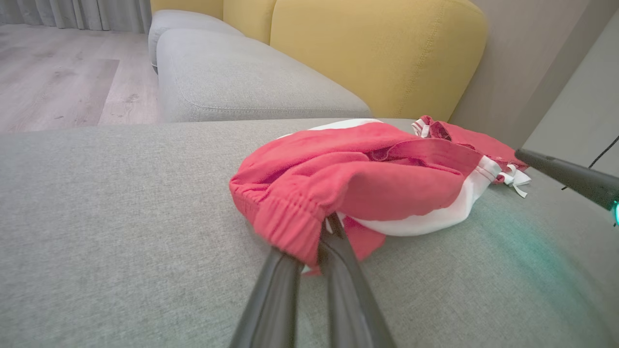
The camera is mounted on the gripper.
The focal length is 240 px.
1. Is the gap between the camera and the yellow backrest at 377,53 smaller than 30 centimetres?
no
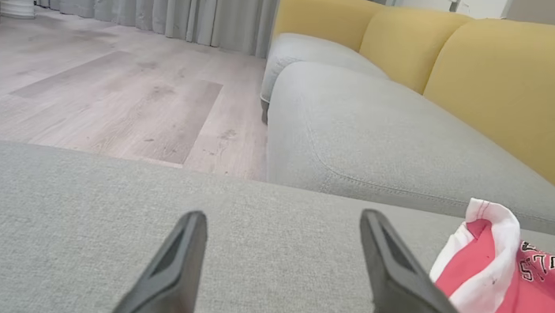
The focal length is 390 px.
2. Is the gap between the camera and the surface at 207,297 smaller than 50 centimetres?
yes
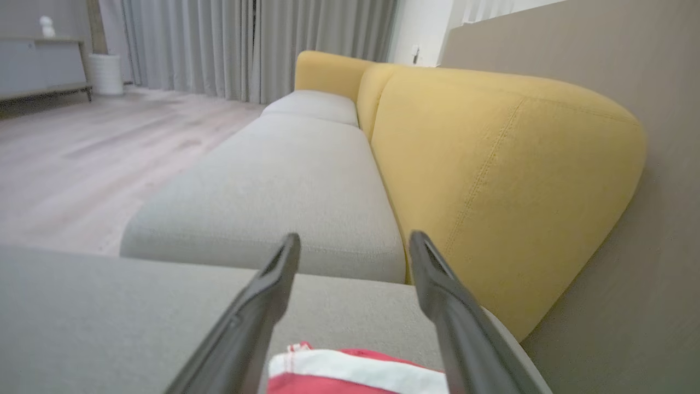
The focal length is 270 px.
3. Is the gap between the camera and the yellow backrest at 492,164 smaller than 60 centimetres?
yes
